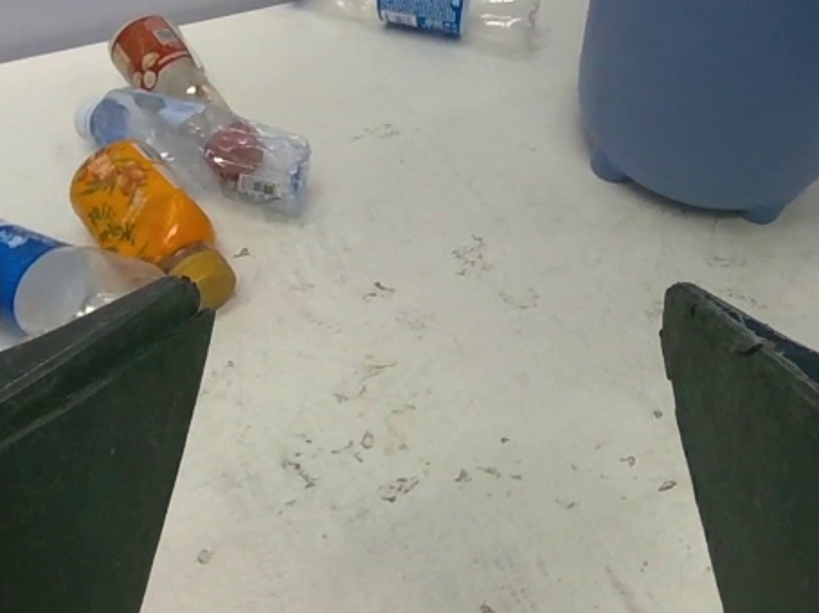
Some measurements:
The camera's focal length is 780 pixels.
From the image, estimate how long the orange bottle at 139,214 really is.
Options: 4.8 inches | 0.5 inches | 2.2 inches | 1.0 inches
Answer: 4.8 inches
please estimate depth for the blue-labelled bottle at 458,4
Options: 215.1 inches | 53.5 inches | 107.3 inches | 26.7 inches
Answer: 26.7 inches
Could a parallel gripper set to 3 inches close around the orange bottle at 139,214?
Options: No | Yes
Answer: Yes
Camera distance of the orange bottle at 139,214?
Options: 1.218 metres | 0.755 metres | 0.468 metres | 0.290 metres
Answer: 0.468 metres
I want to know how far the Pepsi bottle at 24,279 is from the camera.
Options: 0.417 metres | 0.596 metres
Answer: 0.417 metres
